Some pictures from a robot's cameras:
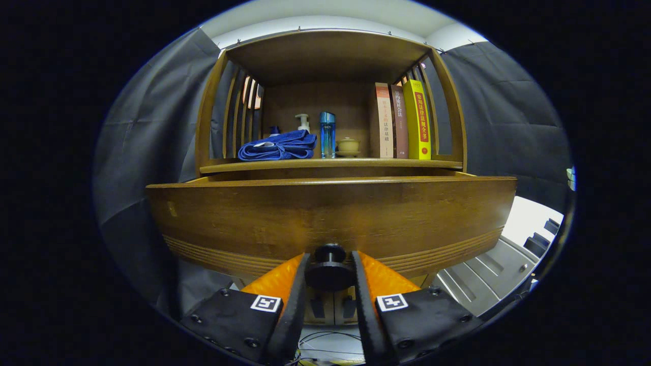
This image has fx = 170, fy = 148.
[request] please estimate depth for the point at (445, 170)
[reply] 27.3 cm
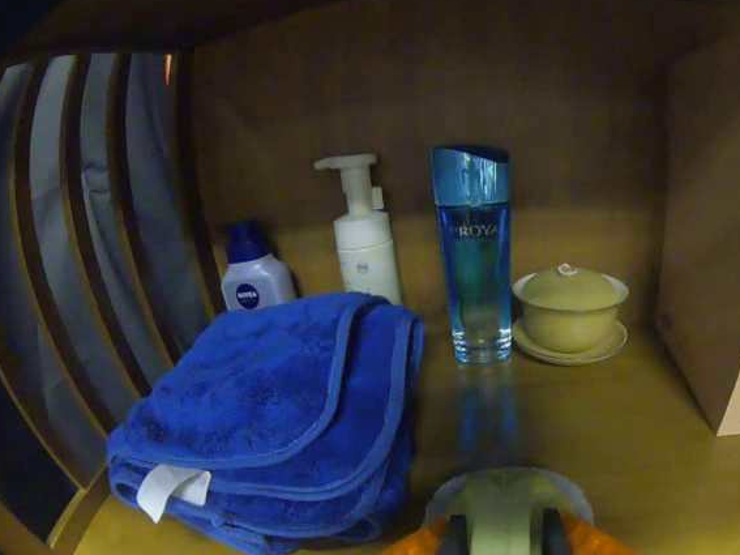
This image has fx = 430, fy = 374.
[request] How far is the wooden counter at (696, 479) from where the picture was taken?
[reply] 14.9 cm
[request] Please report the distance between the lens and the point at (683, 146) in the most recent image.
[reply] 23.7 cm
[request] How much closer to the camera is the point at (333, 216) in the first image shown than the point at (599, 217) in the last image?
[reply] 17.8 cm
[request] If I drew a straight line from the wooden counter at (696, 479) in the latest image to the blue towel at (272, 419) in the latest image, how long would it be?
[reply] 22.3 cm
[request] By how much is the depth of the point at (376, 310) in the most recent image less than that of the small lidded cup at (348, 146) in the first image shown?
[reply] 27.9 cm
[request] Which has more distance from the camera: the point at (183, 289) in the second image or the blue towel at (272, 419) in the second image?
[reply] the point at (183, 289) in the second image
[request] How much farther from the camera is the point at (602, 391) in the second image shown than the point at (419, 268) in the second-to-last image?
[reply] 10.0 cm
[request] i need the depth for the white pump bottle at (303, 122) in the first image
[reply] 56.4 cm
